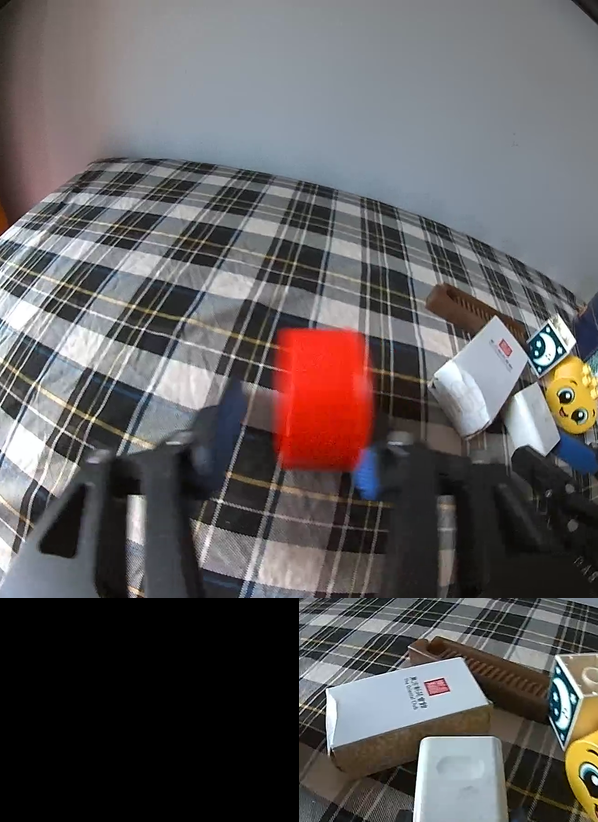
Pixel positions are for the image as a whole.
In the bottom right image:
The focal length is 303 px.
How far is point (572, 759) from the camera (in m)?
0.126
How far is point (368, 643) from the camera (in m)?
0.226
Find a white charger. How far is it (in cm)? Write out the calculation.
Position in the image: (460, 793)
Opposite edges: (413, 809), (506, 805)
Size in the image = √((506 - 413)² + (809 - 805)²) = 93 px
Real size ≈ 3.5 cm
Depth = focal length × real size / size in the image = 303 × 3.5 / 93 = 11.4 cm
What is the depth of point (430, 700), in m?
0.140
